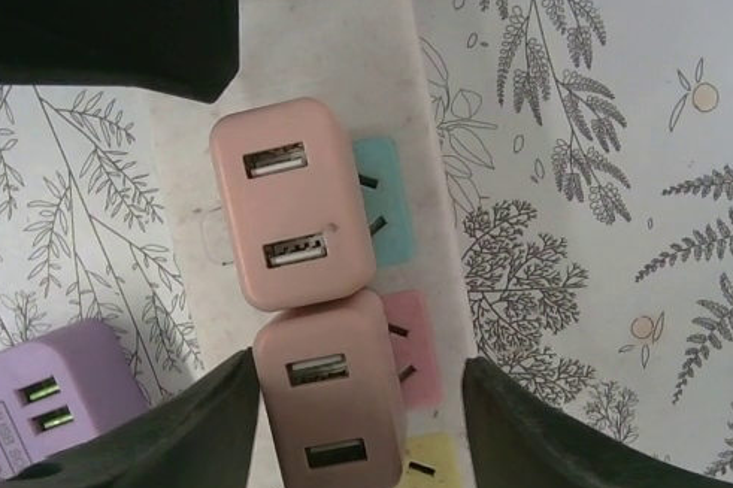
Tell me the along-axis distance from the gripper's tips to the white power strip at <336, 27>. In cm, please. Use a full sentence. The remaining forward travel before the fingers are even with the white power strip at <336, 27> is 6.9 centimeters.
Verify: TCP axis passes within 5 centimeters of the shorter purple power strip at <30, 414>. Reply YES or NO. NO
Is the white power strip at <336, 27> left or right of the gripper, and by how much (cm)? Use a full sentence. I need to move sideways to line up with the white power strip at <336, 27>, and the move is 0.7 centimeters left.
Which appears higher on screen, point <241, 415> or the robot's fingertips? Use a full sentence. In the 2D image, the robot's fingertips appear higher than point <241, 415>.
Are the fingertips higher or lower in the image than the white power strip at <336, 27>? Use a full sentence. In the image, the fingertips appear lower than the white power strip at <336, 27>.
